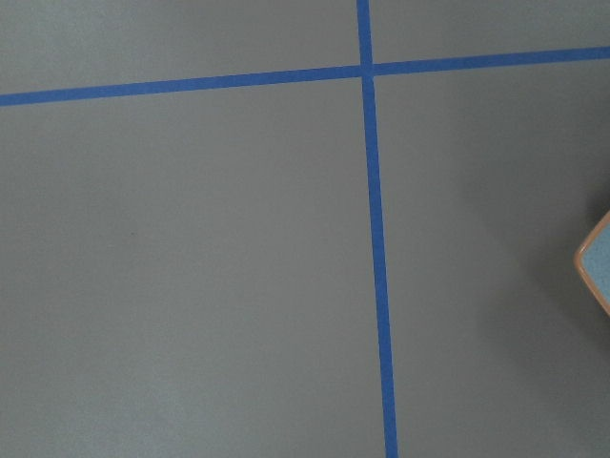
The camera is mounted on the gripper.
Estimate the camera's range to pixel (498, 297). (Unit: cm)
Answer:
36.3 cm
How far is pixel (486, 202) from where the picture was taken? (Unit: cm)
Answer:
36.4 cm
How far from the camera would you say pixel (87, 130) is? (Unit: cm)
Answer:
38.1 cm
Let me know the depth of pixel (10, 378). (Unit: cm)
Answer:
38.4 cm
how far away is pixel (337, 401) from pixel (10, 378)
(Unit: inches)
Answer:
11.2 in
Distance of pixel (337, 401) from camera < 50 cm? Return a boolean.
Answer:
true
